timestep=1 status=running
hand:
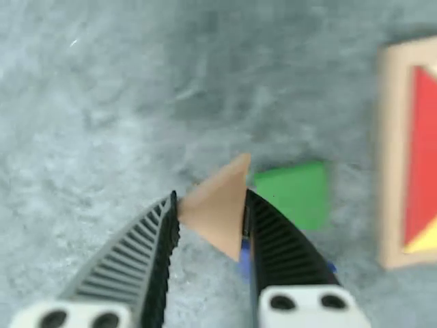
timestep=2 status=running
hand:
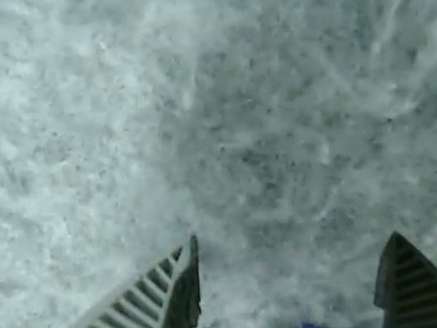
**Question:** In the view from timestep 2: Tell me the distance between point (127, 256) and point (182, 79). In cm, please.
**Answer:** As the crow flies, point (127, 256) to point (182, 79) is 4.7 cm.

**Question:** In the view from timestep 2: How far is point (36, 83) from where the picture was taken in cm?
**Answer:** The z-distance from the camera to point (36, 83) is 12.3 cm.

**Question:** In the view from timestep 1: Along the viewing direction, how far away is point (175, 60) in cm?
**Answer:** Point (175, 60) appears at a camera distance of 13.9 cm.

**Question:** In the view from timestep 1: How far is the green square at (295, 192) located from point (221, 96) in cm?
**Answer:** distance from the green square at (295, 192) to point (221, 96) is roughly 6.0 cm

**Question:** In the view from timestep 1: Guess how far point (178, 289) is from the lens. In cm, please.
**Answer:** Point (178, 289) is at a depth of 18.8 cm.

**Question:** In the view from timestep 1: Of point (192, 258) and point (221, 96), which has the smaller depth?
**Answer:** Looking at point (192, 258) and point (221, 96), what sits nearer the lens is point (221, 96).

